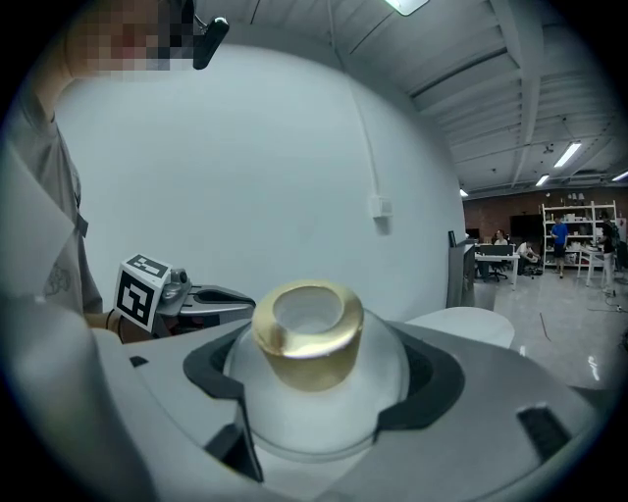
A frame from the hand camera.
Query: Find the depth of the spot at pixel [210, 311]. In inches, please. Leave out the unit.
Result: 6.6
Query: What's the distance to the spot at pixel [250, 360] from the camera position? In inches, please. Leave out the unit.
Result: 2.7
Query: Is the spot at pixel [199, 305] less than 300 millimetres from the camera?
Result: yes
